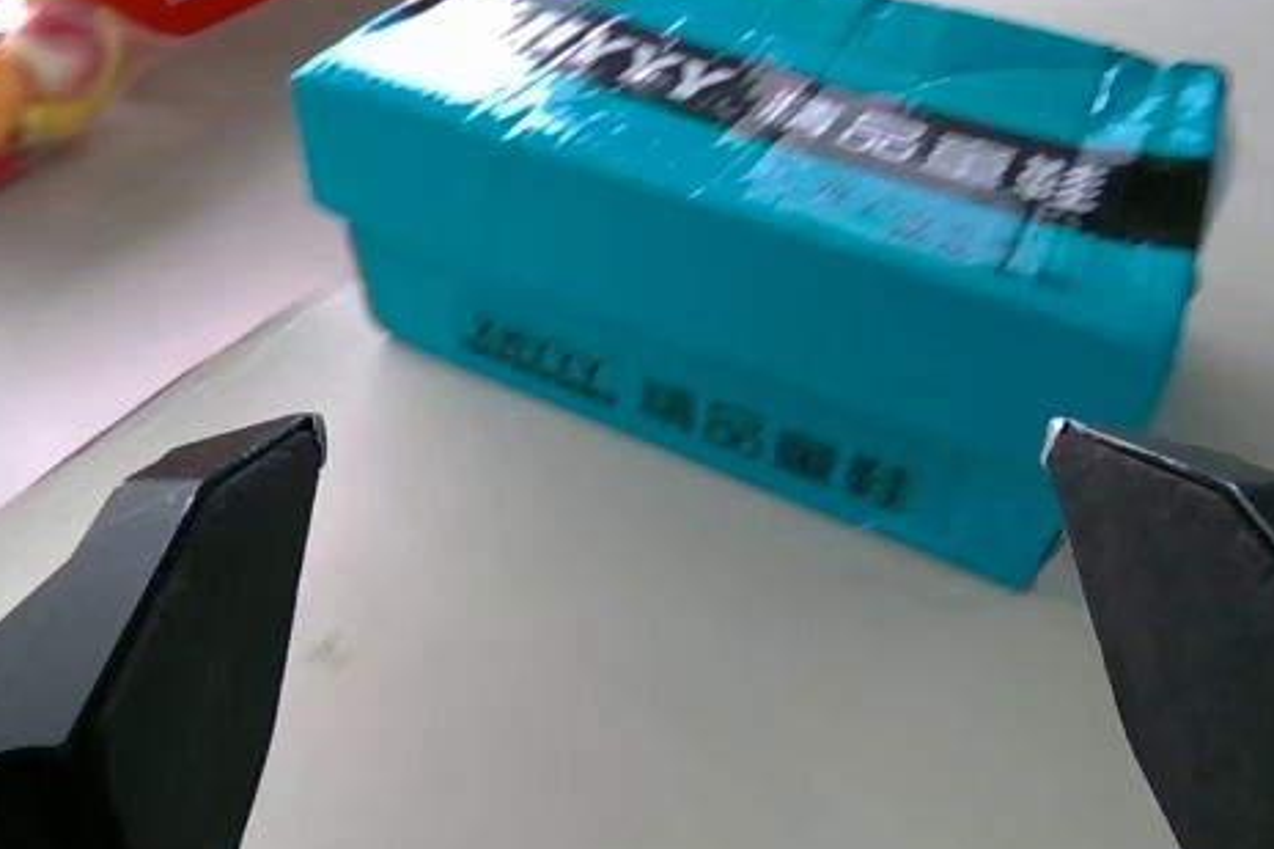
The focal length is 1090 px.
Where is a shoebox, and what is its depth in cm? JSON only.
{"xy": [808, 232], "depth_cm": 23.9}
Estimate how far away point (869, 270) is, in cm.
23.6
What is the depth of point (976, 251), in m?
0.23
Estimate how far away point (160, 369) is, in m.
0.33
